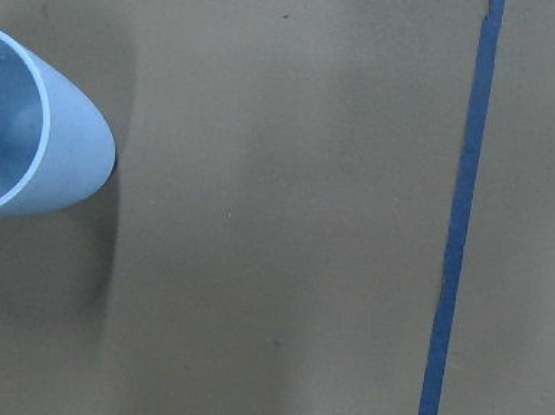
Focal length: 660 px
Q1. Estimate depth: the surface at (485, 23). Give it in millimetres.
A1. 349

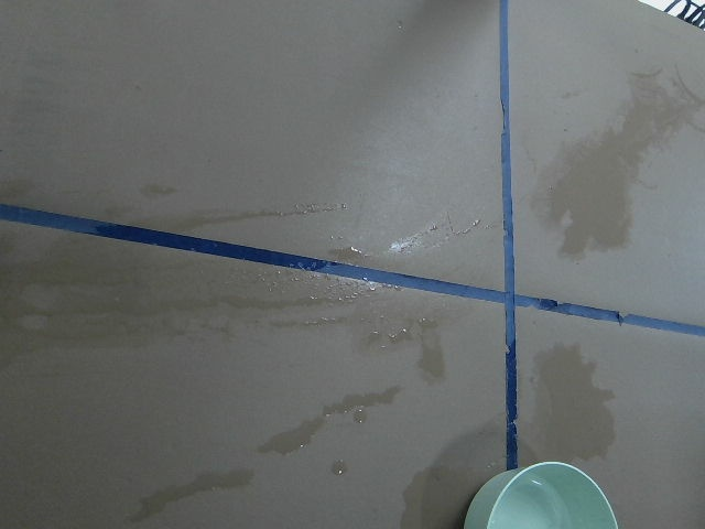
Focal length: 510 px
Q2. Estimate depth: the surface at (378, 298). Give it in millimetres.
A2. 398

